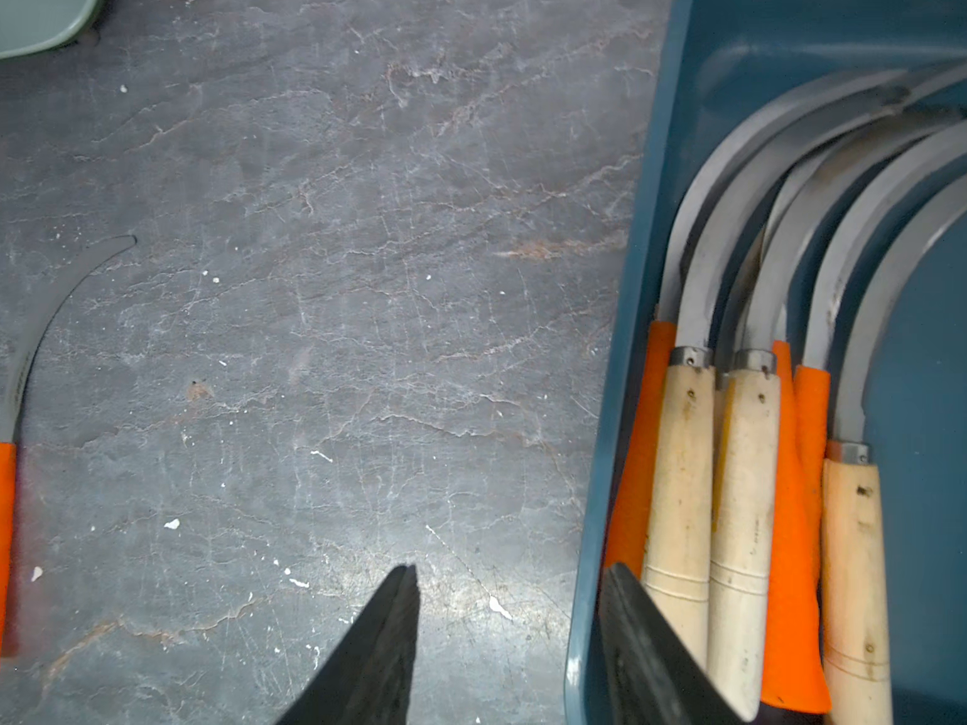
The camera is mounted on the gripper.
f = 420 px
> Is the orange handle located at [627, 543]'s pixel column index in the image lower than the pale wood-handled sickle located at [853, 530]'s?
yes
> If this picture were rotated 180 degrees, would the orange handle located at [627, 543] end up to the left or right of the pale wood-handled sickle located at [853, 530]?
right
